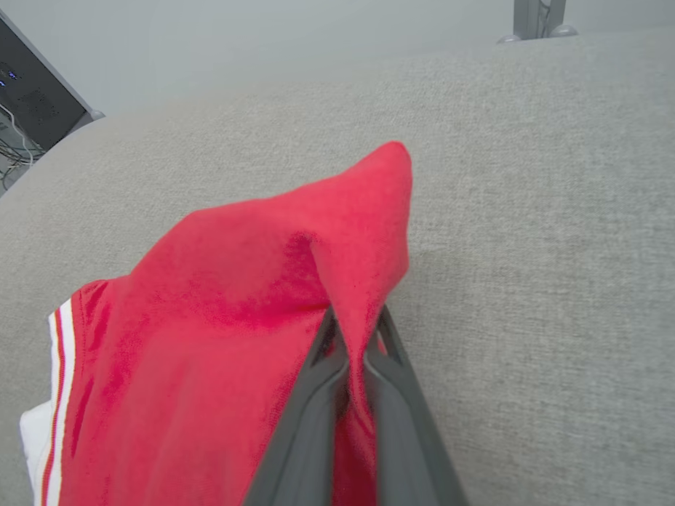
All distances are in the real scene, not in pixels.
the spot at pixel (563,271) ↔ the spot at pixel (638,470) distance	7.6 cm
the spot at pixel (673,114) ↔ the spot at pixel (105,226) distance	38.6 cm
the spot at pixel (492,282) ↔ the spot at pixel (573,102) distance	13.8 cm
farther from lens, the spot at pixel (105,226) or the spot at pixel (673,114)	the spot at pixel (105,226)
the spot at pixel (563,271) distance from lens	14.7 cm
